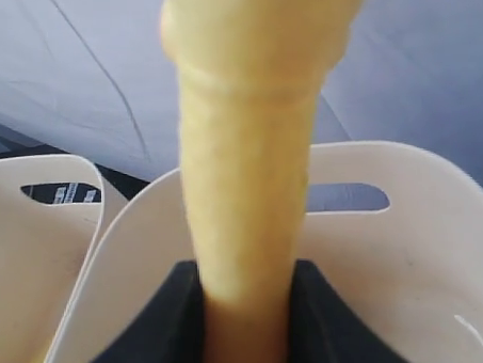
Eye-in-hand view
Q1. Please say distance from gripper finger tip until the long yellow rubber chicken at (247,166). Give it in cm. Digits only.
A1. 4.6

